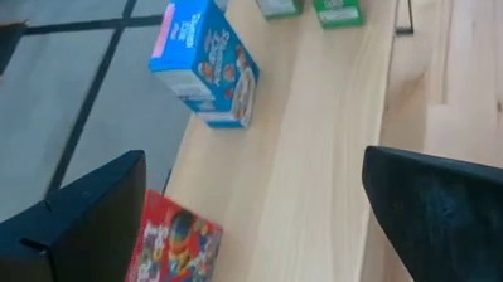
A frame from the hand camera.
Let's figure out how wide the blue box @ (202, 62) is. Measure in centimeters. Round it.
Something like 8 centimeters.

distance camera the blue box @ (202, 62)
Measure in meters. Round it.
It's about 0.33 meters away.

